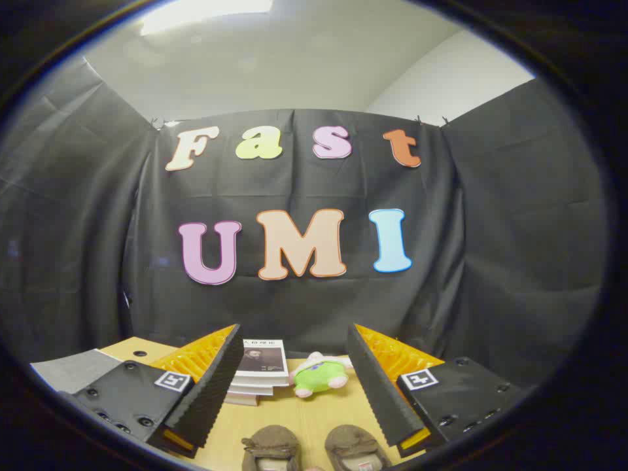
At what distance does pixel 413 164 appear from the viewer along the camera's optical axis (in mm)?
978

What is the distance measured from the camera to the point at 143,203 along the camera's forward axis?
0.846 m

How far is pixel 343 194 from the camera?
940 mm

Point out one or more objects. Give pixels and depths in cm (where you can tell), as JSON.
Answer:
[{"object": "green plush toy", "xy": [322, 375], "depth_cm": 41.1}, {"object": "grey slab", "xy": [70, 369]}, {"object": "bench", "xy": [296, 409]}]

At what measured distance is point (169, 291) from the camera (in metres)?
0.800

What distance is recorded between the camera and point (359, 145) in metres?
0.990

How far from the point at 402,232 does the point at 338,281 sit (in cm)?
37.7

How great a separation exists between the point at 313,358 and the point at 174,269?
0.760 m

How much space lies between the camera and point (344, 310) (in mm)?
849

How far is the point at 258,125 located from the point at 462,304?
1.472m

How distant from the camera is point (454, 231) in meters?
0.867

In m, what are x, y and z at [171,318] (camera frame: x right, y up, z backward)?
(-0.657, -0.437, -0.767)

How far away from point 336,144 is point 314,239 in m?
0.563

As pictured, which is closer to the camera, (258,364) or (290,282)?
(258,364)

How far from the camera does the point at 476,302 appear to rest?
703 mm

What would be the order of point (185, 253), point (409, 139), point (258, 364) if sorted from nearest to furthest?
point (258, 364) → point (185, 253) → point (409, 139)

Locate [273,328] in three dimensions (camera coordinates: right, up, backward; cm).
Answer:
(-17.3, -46.3, -83.7)

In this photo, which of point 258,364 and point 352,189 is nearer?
point 258,364
